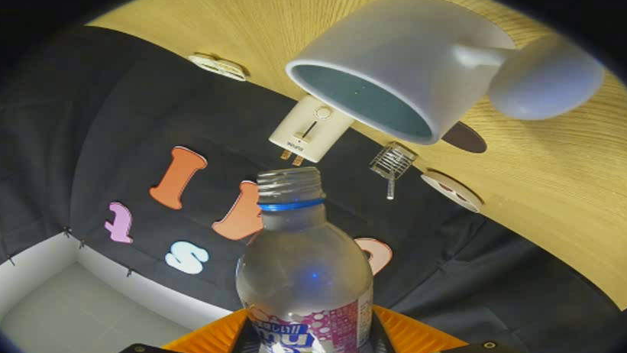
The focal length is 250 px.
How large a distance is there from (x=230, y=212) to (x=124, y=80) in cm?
73.8

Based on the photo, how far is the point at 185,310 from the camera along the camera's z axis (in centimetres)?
121.0

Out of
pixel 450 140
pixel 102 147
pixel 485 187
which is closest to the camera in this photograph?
pixel 450 140

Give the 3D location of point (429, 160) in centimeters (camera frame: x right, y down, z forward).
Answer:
(25.9, -5.0, 52.3)

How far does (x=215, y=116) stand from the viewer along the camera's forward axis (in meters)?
0.778

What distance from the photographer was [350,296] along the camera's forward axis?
90 mm

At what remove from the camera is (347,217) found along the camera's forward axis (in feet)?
3.337

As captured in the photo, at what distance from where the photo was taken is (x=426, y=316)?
104.8 cm

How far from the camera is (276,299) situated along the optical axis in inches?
3.41

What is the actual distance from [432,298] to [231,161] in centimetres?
126.3

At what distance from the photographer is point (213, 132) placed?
796 mm

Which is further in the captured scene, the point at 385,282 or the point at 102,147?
the point at 385,282

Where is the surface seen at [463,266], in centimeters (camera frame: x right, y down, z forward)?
(80.2, 50.1, 107.1)

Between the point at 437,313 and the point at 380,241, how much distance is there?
1.915ft

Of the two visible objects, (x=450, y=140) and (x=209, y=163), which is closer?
(x=450, y=140)

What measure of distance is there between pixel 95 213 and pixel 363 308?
1231 millimetres

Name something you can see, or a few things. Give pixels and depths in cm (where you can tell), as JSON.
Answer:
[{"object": "light wood-grain table", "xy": [576, 188]}, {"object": "round dark brown coaster", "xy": [464, 137], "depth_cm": 27.6}]

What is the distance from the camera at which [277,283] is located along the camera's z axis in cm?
8.9
